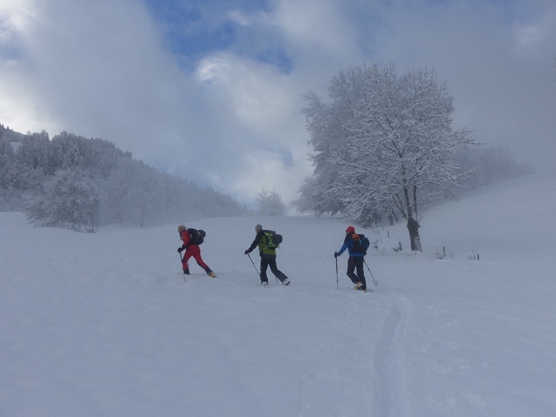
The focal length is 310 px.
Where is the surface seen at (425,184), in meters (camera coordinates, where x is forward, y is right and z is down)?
(16.78, 8.03, -1.28)

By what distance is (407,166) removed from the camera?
1594cm

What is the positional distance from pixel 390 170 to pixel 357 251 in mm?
8445

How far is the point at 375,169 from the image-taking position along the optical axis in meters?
16.8

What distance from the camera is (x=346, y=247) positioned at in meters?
9.24

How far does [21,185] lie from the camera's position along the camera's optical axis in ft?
243

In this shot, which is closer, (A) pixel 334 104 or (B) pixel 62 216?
(A) pixel 334 104

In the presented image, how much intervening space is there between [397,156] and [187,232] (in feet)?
38.0

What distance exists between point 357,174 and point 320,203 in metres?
13.2

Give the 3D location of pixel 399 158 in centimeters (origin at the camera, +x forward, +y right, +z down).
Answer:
(1605, 632, -261)

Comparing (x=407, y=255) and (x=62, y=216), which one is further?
(x=62, y=216)

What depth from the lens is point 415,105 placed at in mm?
16840

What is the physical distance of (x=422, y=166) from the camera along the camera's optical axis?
1543 cm

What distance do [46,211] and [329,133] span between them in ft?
116

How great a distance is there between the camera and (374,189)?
16342 mm

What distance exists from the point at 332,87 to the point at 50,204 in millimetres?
35391

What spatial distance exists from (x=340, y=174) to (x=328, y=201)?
11.8m

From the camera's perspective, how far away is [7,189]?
69.3 metres

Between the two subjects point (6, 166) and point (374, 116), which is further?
point (6, 166)

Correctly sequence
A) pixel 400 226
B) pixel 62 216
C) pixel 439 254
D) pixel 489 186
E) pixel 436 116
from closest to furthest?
pixel 439 254 < pixel 436 116 < pixel 400 226 < pixel 489 186 < pixel 62 216

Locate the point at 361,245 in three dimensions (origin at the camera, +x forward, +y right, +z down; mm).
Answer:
(8881, 2398, 1061)

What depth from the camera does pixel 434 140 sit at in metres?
15.4

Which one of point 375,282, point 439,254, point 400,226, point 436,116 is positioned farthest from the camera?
point 400,226
